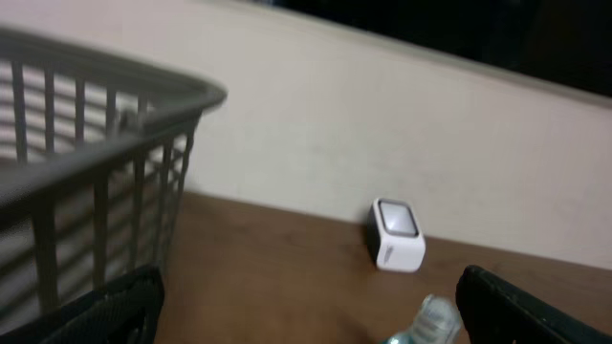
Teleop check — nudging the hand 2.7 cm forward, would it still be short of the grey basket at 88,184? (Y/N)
Y
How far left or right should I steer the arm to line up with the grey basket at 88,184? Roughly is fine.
left: 0.11 m
